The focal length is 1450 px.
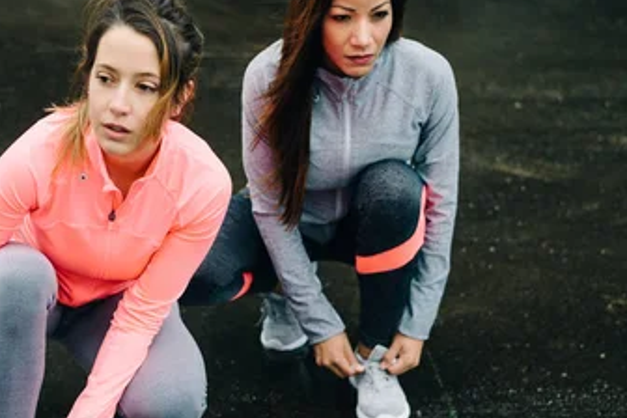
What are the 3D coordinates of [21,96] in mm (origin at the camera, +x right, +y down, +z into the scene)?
(-1053, -408, 5208)

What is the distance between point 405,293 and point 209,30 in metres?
2.85

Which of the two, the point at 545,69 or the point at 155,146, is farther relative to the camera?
the point at 545,69

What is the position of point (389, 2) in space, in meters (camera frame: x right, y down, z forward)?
(0.16, -0.43, 3.05)

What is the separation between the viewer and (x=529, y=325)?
12.7 feet

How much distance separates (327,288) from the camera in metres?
4.02

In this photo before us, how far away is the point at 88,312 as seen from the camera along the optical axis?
307cm

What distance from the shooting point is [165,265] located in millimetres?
2904

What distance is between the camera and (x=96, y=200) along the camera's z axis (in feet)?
9.33

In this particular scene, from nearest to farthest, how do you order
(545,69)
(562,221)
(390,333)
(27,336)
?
(27,336)
(390,333)
(562,221)
(545,69)

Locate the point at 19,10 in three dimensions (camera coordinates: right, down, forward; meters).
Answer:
(-1.24, -0.84, 6.08)

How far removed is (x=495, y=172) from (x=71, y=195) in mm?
2229

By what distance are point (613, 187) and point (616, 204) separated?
0.12m

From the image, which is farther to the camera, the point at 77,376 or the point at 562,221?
the point at 562,221

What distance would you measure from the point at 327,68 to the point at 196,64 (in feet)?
1.47

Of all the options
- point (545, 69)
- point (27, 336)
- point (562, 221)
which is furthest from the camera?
point (545, 69)

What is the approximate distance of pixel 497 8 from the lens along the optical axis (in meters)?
6.42

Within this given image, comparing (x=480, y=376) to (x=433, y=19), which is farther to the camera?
(x=433, y=19)

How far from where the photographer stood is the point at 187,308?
154 inches

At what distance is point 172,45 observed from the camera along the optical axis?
8.83 ft

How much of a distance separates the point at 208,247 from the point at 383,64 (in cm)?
62

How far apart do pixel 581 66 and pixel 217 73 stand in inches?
56.3

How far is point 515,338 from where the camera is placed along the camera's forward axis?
382cm
